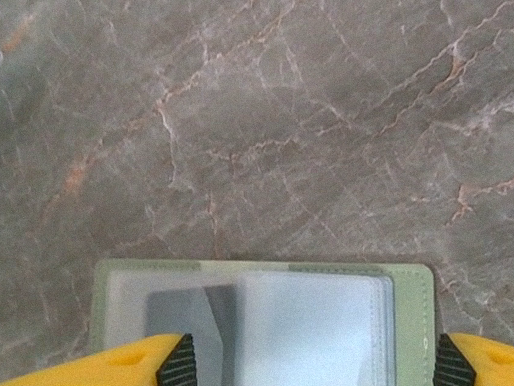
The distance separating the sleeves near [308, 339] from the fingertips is 10.0cm.
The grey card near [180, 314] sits 13.2cm from the gripper's fingertips.
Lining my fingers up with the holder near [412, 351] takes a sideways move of 3.7cm right.
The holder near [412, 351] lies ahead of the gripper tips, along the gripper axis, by 6.3cm.
